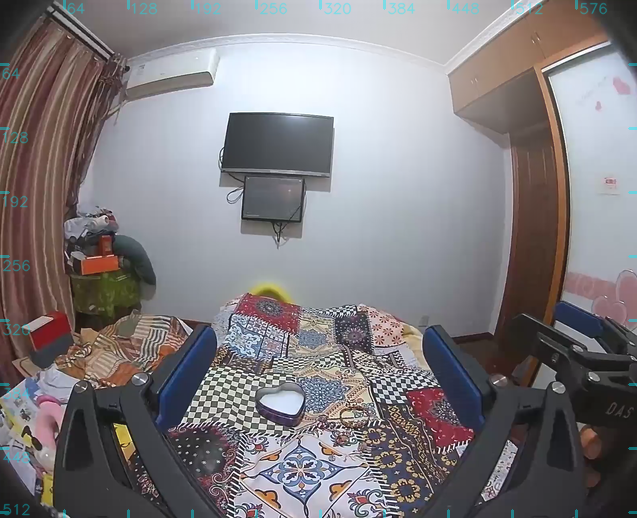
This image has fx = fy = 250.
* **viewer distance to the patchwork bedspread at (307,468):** 9.9 inches
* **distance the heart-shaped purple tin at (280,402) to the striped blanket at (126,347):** 33.5 inches
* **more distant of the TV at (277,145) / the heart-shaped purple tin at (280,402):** the TV
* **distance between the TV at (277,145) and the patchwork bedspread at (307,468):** 63.8 inches
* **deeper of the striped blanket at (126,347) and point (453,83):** point (453,83)
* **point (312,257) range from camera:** 66.2 inches
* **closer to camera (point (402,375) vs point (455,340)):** point (402,375)
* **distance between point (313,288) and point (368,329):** 32.3 inches
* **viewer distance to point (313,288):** 67.5 inches
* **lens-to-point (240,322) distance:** 30.7 inches
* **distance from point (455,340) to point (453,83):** 92.3 inches
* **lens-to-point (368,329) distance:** 36.7 inches
